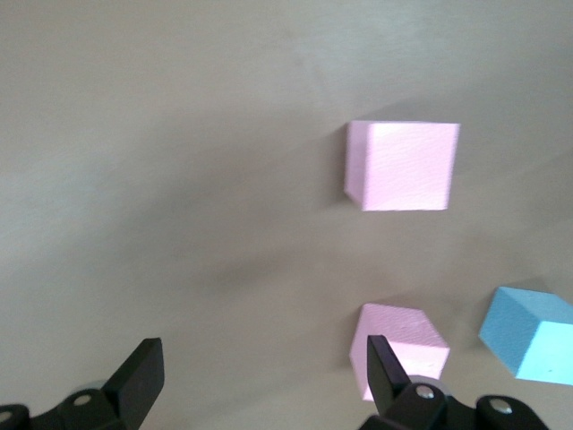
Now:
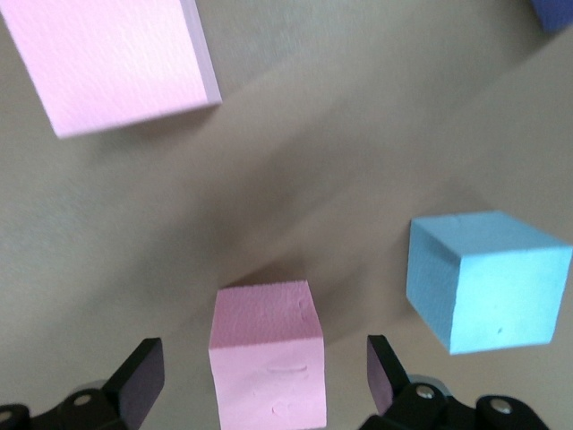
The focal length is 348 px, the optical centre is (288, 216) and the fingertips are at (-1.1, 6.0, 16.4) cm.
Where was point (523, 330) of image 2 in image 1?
[564, 374]
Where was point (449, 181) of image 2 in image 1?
[528, 269]
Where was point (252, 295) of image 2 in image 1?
[390, 311]
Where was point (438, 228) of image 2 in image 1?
[518, 297]
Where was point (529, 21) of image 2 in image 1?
out of view
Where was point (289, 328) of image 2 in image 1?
[421, 338]
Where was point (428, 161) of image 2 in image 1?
[519, 254]
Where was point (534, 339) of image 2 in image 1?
[568, 381]
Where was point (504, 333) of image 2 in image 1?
[552, 373]
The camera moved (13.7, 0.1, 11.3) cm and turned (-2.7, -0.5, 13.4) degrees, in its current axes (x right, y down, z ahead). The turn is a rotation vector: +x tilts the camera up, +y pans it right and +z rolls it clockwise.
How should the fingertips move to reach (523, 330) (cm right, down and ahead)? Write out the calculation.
Same point in image 1: (564, 374)
Lens distortion: small
Without the rotation = (564, 374) rotated by (2.7, 0.5, -13.4) degrees = (592, 288)
Parallax in x = 592 - 523 = 69 px
Pixels from centre = 592 - 288 = 304 px
Depth = (focal length * move right - pixels from centre * move ahead) / parallax = (348 * 13.7 - 304 * 11.3) / 69 = (4767.6 - 3435.2) / 69 = 1332.4 / 69 = 19.3 cm
Right of the camera: about 13.2 cm
Down from the camera: about 6.4 cm
From the fingertips = (right, down, depth) - fingertips = (13.2, 6.4, 19.3) - (-1.1, 6.0, 16.4) = (14.3, 0.4, 2.9) cm
Would the fingertips close on that exact spot? no
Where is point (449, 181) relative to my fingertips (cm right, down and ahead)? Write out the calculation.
Same point in image 1: (528, 269)
Lens distortion: small
Without the rotation = (528, 269) rotated by (2.7, 0.5, -13.4) degrees = (536, 195)
Parallax in x = 536 - 449 = 87 px
Pixels from centre = 536 - 288 = 248 px
Depth = (focal length * move right - pixels from centre * move ahead) / parallax = (348 * 13.7 - 248 * 11.3) / 87 = (4767.6 - 2802.4) / 87 = 1965.2 / 87 = 22.6 cm
Right of the camera = (x - centre x) * depth / focal length = (449 - 288) * 22.6 / 348 = 10.5 cm
Down from the camera = (y - centre y) * depth / focal length = (181 - 216) * 22.6 / 348 = -2.3 cm
From the fingertips = (right, down, depth) - fingertips = (10.5, -2.3, 22.6) - (-1.1, 6.0, 16.4) = (11.6, -8.3, 6.2) cm
Would the fingertips close on that exact spot? no
